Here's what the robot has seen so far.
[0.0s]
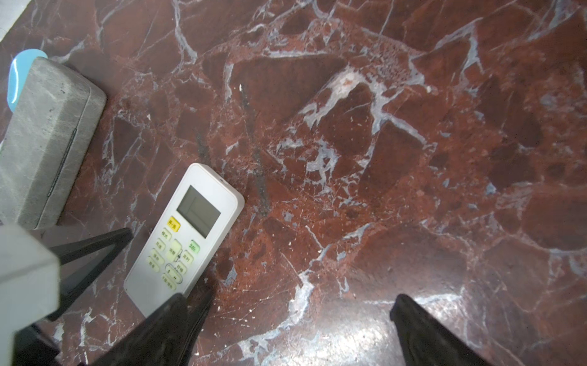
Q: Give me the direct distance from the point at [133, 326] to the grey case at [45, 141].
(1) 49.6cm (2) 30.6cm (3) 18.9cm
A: (3) 18.9cm
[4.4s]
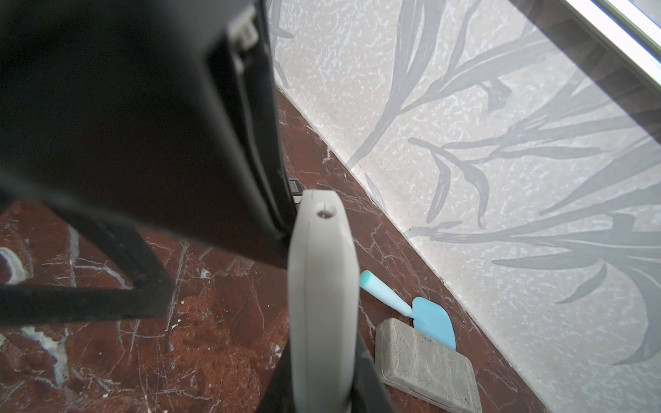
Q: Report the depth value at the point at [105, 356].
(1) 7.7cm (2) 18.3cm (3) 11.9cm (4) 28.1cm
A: (2) 18.3cm
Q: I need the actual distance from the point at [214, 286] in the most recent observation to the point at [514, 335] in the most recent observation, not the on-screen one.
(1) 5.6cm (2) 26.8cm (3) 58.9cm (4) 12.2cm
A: (3) 58.9cm
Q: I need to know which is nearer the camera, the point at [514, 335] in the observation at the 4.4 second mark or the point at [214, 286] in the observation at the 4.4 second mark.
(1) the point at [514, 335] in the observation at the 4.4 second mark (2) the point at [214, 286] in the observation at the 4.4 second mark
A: (2) the point at [214, 286] in the observation at the 4.4 second mark
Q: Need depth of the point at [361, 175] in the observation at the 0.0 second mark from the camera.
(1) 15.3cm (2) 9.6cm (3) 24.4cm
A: (1) 15.3cm
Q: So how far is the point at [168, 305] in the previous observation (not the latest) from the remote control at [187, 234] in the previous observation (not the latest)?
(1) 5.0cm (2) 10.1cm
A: (2) 10.1cm
